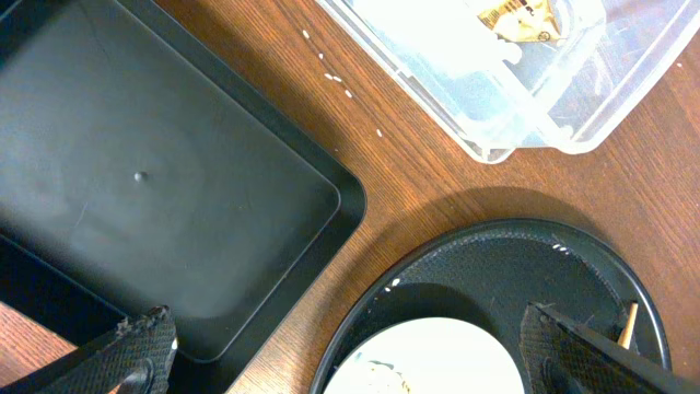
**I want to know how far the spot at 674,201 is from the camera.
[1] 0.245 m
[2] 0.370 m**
2

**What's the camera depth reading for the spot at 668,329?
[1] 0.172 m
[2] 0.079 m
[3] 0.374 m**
3

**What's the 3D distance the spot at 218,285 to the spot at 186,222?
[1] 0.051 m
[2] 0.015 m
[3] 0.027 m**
1

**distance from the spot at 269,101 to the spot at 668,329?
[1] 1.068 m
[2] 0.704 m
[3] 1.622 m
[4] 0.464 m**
4

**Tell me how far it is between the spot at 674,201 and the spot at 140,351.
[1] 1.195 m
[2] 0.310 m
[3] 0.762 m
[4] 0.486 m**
4

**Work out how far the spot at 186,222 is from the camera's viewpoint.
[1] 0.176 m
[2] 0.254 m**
2

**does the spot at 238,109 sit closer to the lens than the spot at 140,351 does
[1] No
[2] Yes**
1

